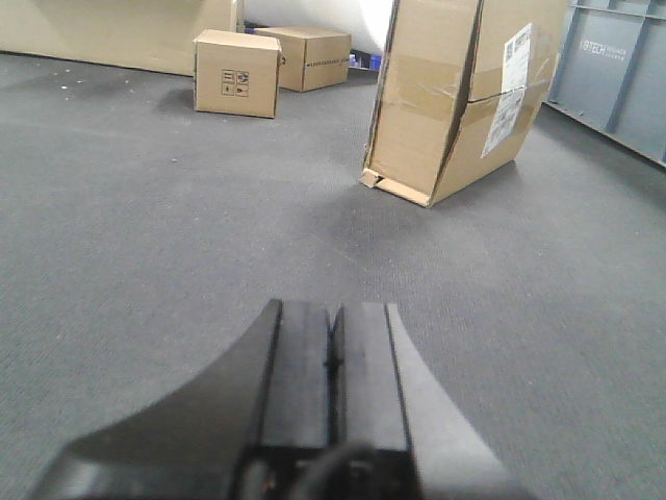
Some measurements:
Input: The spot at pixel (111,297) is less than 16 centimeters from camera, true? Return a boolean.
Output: false
